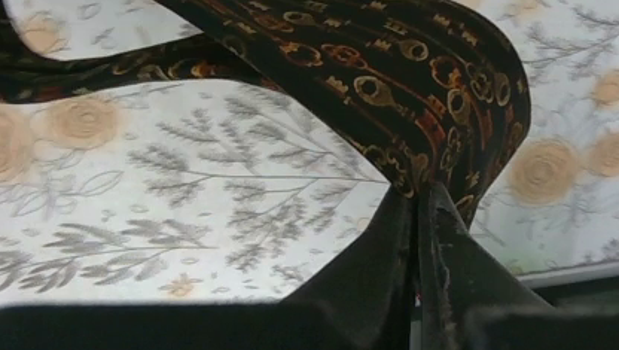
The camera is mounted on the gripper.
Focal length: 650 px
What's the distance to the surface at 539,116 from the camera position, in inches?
12.2 in
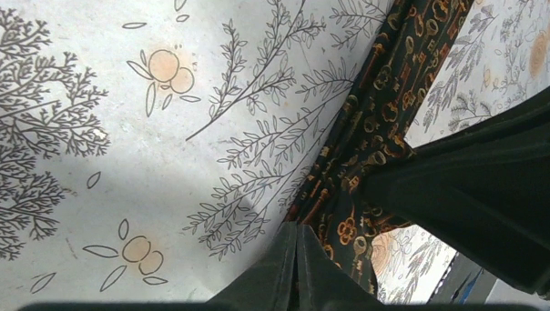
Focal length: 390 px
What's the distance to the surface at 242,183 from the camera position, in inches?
6.2 in
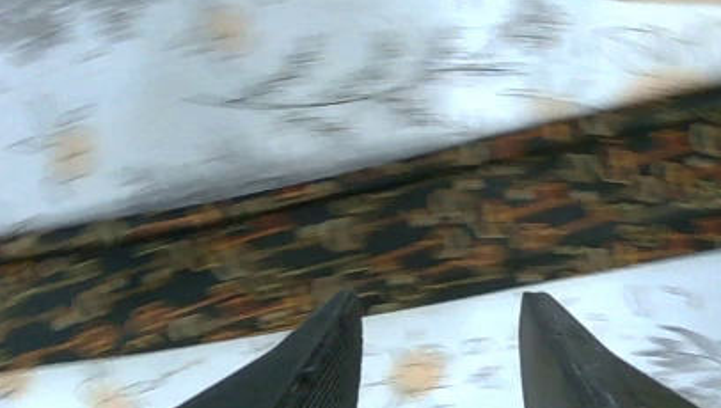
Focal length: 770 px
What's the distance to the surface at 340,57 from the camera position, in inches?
9.8 in
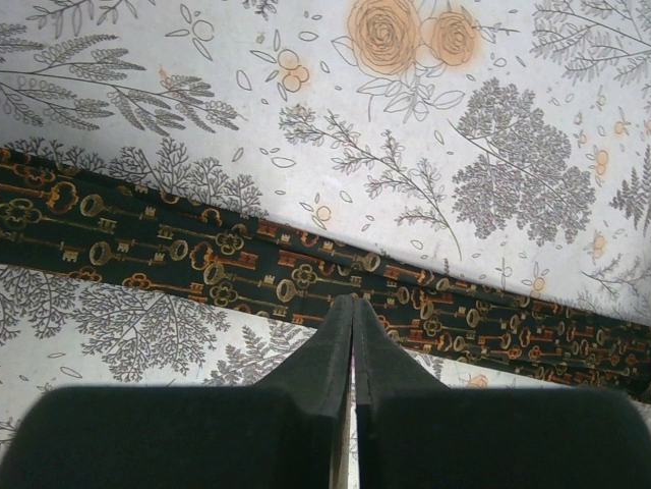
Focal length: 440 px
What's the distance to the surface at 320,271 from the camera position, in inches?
8.6 in
